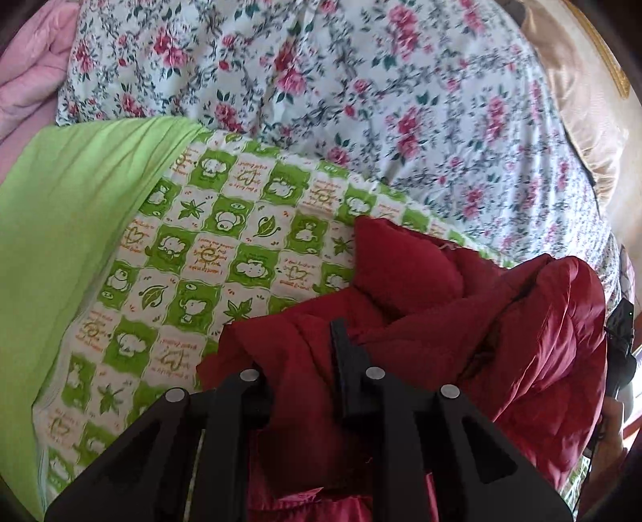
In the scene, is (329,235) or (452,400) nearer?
(452,400)

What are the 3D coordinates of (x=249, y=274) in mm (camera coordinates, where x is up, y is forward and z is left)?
(-11, 214, 53)

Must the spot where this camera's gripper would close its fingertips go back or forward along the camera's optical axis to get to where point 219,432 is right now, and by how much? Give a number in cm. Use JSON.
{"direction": "back", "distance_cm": 7.9}

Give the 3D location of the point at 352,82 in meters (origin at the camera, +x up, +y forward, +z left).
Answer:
(0.179, 0.195, -0.042)

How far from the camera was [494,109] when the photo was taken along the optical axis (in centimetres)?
18.2

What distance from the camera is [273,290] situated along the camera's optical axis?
21.4 cm

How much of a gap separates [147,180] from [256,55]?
167mm

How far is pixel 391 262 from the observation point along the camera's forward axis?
0.220 meters

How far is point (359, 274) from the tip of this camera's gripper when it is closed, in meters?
0.114

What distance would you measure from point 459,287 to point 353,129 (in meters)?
0.200

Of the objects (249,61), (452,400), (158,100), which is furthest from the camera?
(158,100)

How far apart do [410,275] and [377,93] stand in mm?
184

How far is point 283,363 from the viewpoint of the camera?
0.294 feet

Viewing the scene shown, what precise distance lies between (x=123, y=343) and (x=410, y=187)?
0.347 meters

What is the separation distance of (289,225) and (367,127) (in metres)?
0.137

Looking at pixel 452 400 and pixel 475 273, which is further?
pixel 475 273

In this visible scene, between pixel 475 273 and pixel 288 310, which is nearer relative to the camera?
pixel 288 310

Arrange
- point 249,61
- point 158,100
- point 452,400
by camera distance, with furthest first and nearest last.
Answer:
point 158,100, point 249,61, point 452,400

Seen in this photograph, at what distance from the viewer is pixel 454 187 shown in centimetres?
27.7

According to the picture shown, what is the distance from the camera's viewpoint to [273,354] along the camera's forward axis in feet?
0.308

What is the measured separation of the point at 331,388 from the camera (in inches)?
3.35

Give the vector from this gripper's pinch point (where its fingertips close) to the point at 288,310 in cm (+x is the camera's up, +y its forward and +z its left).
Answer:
(-0.4, 6.8, 1.7)

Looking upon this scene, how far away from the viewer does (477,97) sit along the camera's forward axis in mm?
179

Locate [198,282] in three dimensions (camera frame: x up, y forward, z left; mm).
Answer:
(-17, 197, 95)

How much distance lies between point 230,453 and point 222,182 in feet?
0.786

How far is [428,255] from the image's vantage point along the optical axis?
223 mm

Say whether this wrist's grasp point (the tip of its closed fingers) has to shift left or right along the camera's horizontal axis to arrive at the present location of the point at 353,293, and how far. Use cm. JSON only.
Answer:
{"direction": "right", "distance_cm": 4.2}
